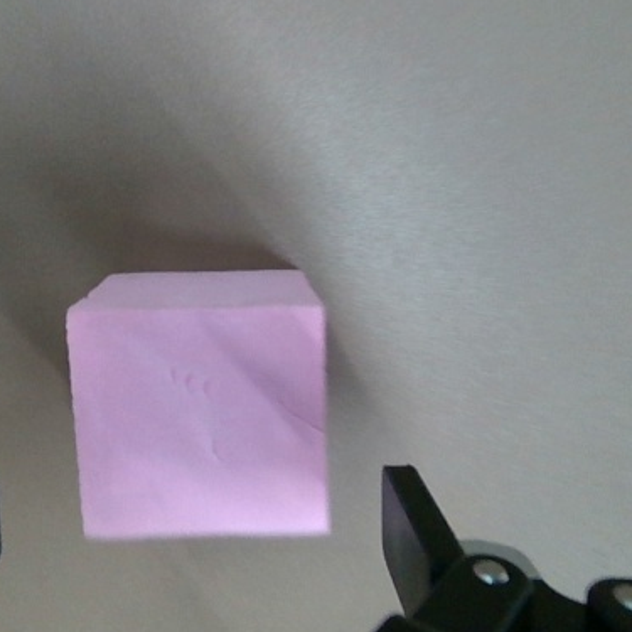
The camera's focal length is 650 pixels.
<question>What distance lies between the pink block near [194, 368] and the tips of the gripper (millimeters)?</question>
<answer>~32 millimeters.</answer>
